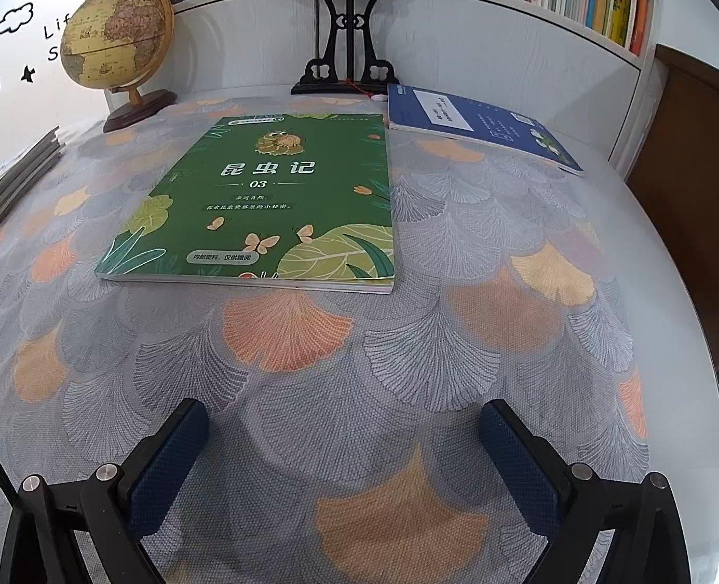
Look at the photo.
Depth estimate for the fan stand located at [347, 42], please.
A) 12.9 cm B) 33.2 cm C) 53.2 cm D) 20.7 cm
B
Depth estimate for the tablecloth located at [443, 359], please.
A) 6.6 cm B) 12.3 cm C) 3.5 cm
B
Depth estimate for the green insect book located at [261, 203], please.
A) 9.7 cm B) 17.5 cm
B
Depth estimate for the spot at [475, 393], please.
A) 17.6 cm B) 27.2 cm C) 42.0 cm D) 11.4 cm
D
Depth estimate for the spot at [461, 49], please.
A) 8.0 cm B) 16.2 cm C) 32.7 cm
C
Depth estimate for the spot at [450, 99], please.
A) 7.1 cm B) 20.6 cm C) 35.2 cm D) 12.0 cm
C
